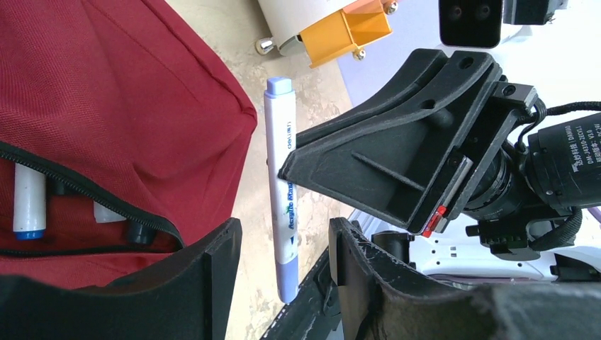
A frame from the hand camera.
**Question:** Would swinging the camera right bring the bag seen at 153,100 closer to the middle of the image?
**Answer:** no

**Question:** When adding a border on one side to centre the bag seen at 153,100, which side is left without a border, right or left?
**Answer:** right

